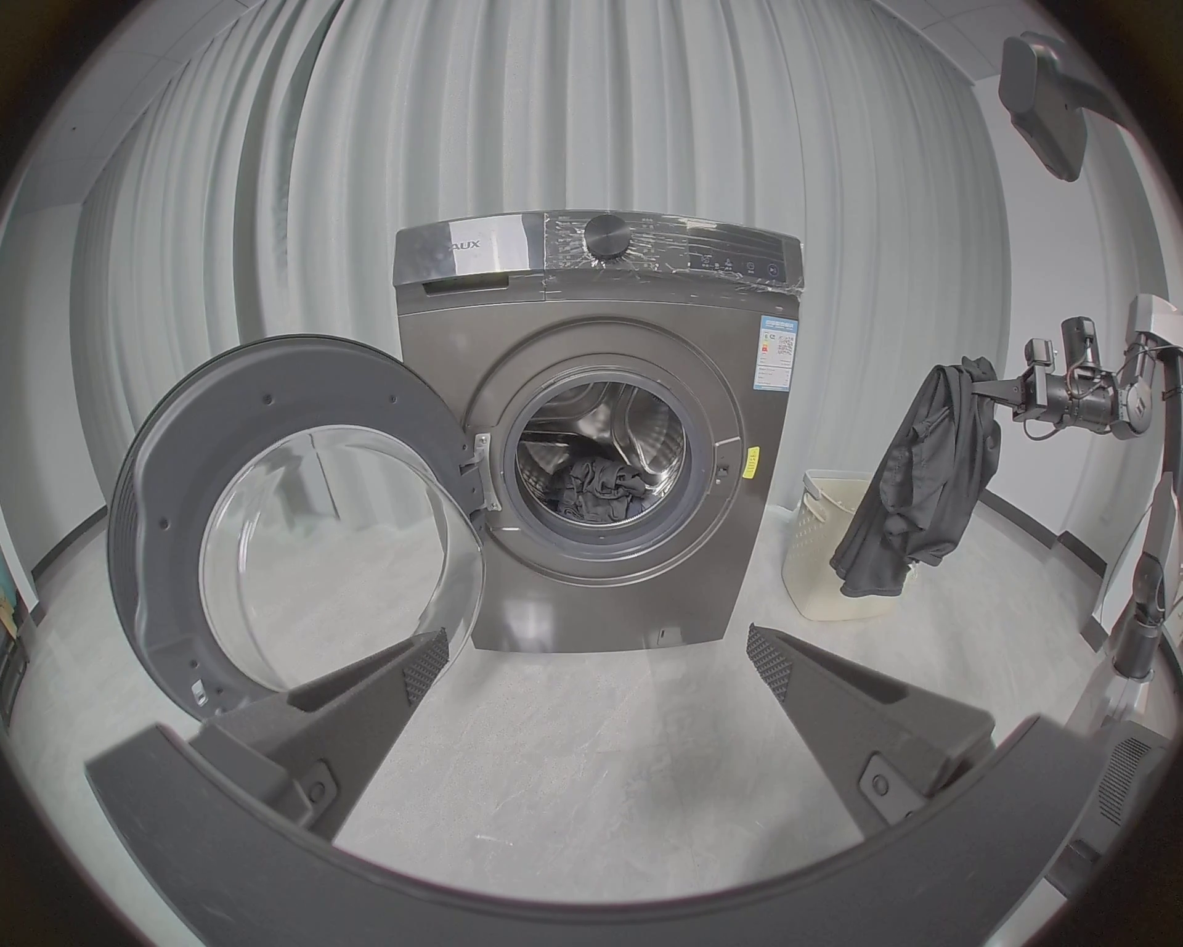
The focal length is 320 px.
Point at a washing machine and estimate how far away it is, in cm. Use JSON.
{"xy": [634, 340], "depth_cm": 42.6}
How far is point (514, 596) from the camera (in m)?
0.599
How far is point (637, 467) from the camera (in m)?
0.783
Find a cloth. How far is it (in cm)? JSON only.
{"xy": [593, 488], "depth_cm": 69.1}
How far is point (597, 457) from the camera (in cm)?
73.8
